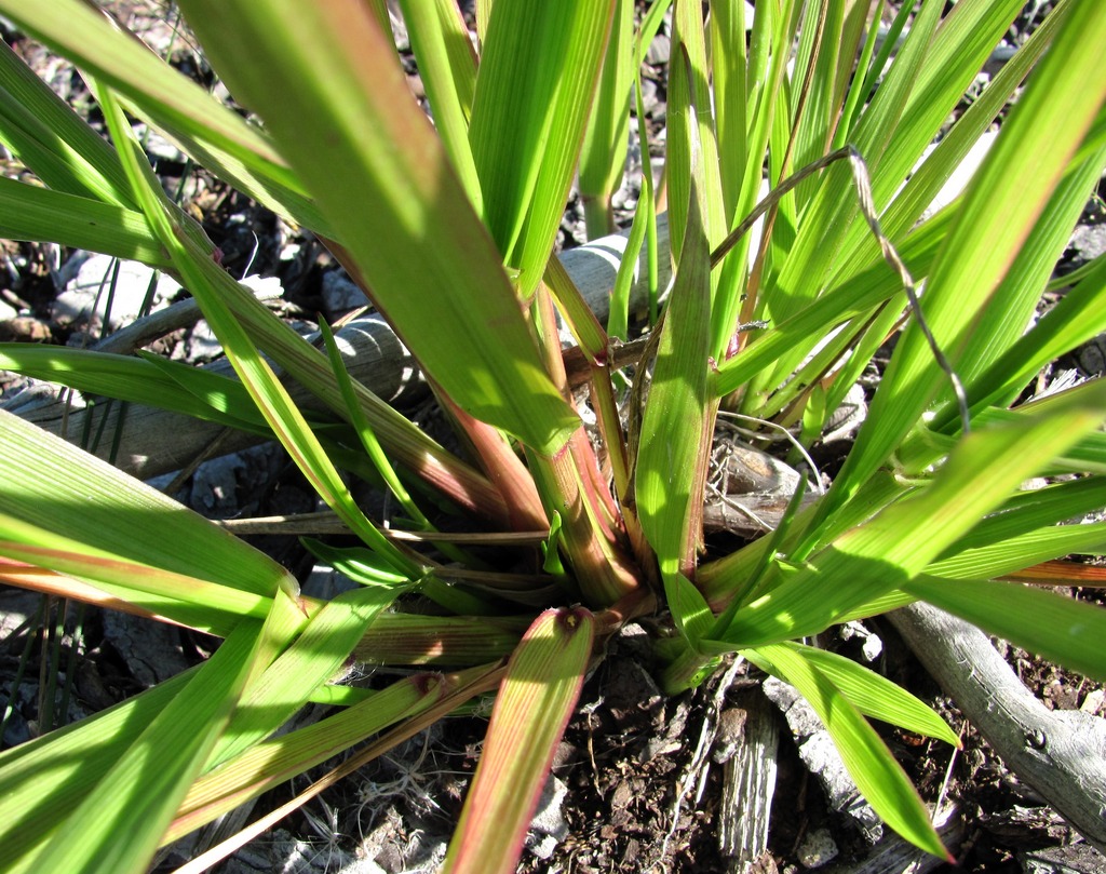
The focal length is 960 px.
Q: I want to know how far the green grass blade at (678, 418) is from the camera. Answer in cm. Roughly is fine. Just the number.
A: 22
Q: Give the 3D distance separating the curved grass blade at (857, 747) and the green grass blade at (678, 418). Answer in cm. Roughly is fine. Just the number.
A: 9
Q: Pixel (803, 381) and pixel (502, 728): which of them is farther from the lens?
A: pixel (803, 381)
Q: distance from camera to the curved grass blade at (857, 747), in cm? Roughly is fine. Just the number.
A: 23
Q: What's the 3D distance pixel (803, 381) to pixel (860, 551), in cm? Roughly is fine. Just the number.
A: 15
